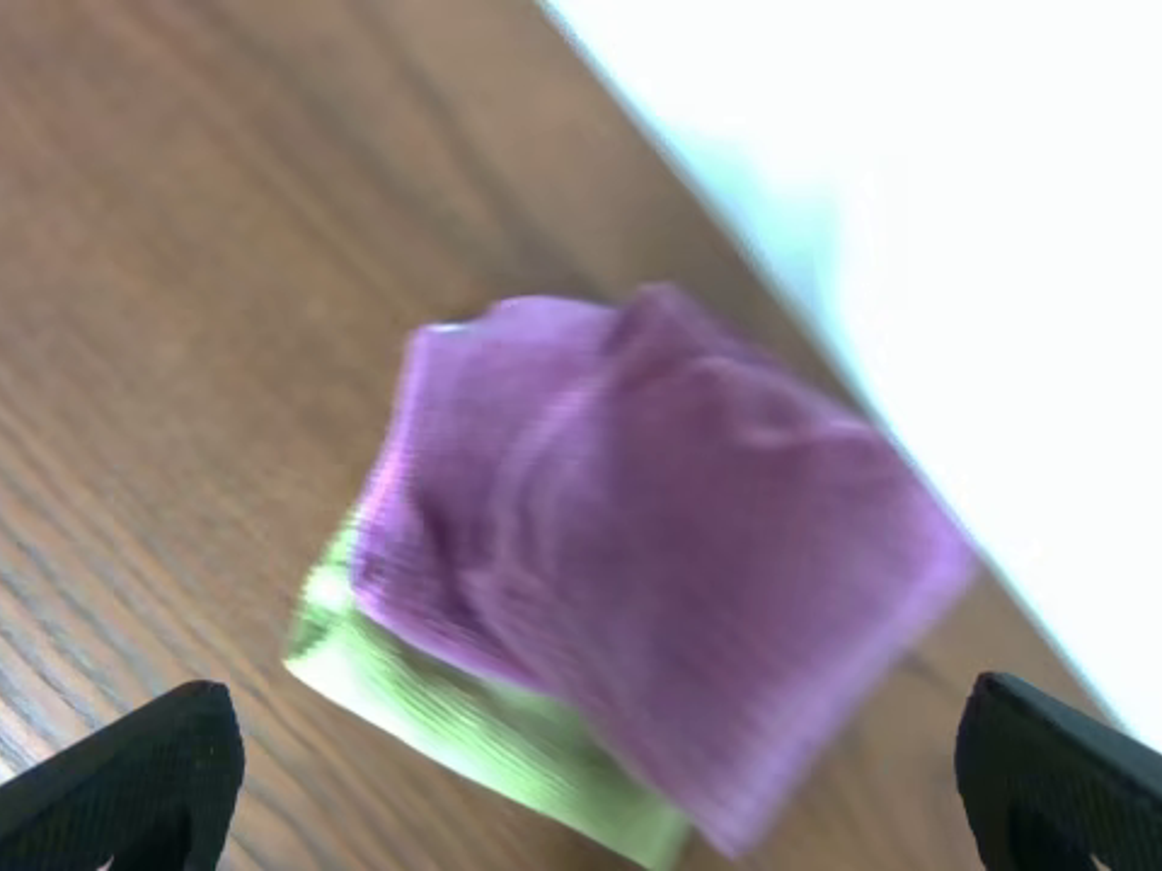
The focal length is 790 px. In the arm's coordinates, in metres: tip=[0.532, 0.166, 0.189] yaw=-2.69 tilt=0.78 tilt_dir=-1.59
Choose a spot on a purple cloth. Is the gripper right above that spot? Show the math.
Purple cloth: pixel (662, 545)
Spot straight below the gripper: (372, 654)
Error right in the picture: about 0.078 m
Error up in the picture: about 0.032 m
Picture right, in the arm's axes = (cos(yaw), sin(yaw)) = (cos(-2.69), sin(-2.69)) = (-0.900, -0.436)
Picture up, in the arm's axes = (-sin(yaw), cos(yaw)) = (0.436, -0.900)
Move = error right * picture right + error up * picture up = 0.078 * (-0.900, -0.436) + 0.032 * (0.436, -0.900) = (-0.056, -0.063) m
Goal = tip + move = (0.532, 0.166) + (-0.056, -0.063) = (0.476, 0.103) m
Length of the move = sqrt((-0.056)^2 + (-0.063)^2) = 0.084 m
Lined up (within 0.02 m)? 0.084 >= 0.02, so no
